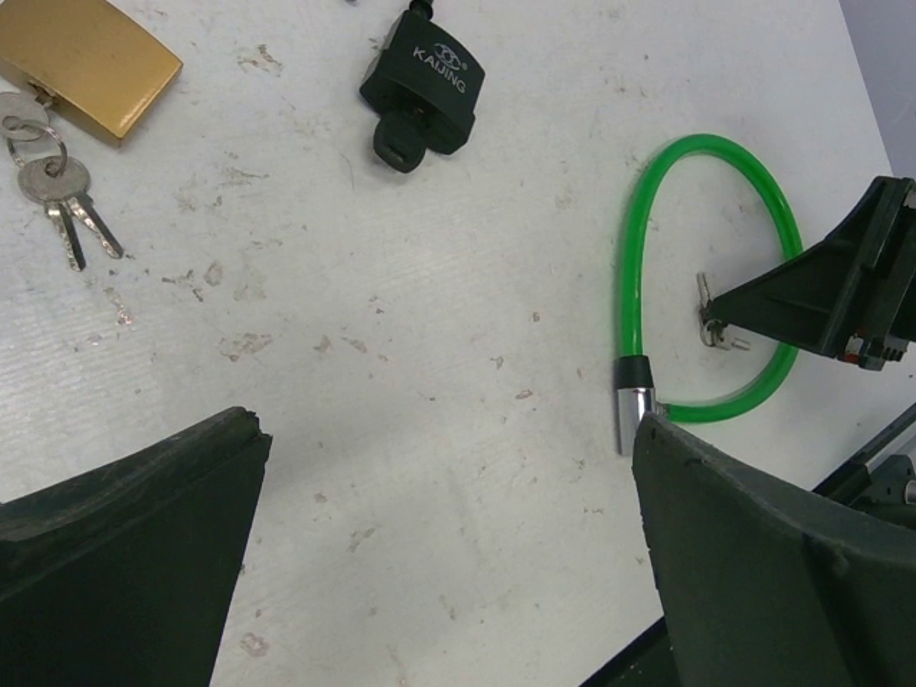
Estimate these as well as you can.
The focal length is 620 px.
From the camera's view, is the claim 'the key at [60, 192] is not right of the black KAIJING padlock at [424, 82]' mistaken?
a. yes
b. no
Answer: b
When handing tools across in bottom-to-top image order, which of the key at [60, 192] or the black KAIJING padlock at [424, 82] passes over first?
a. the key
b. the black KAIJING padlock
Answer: a
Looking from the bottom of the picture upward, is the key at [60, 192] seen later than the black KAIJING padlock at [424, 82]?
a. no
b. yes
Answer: a
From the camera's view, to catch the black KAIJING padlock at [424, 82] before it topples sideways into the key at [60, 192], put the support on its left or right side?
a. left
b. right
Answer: a
